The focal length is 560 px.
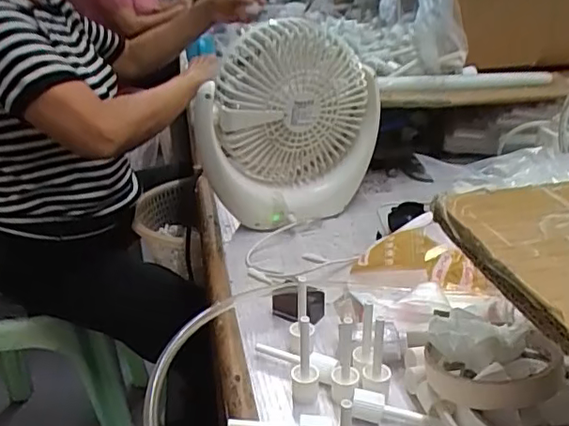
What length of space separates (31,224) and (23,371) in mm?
645

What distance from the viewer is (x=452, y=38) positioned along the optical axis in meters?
0.70

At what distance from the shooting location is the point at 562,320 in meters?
0.23

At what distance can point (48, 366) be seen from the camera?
4.442 ft

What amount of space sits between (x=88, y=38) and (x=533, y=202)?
35.41 inches

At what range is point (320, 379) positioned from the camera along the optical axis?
38.6 cm

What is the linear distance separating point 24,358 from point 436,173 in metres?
1.16

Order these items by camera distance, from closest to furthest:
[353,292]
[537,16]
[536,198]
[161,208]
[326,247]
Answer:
[536,198] → [353,292] → [326,247] → [537,16] → [161,208]

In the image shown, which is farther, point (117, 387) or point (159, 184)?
point (159, 184)

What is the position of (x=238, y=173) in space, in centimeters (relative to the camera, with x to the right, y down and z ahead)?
(-4.9, -4.3, 59.3)

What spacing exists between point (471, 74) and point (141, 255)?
62.3 centimetres

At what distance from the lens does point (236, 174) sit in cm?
58.1

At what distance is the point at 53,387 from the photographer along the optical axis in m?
1.36

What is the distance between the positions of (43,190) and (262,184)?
443 mm

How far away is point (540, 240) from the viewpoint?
0.978ft

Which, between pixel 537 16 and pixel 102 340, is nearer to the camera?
pixel 537 16

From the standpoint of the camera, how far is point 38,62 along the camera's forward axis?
0.71 m

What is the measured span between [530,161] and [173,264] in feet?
2.02

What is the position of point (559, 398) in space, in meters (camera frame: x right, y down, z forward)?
(0.165, 0.112, 0.335)

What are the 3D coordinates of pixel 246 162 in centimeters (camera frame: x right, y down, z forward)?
(-4.1, -5.4, 60.1)

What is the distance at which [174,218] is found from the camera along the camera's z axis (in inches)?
45.65

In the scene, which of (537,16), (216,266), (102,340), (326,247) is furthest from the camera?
(102,340)
